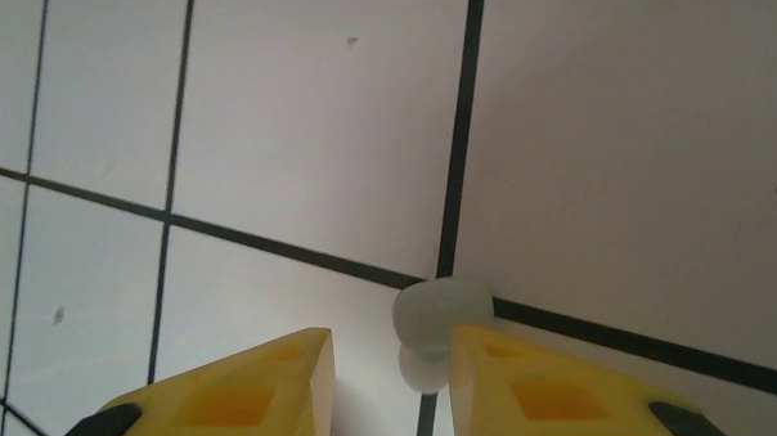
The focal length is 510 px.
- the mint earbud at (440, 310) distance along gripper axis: 1.2 cm.
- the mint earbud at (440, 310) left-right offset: Right by 1.0 cm.
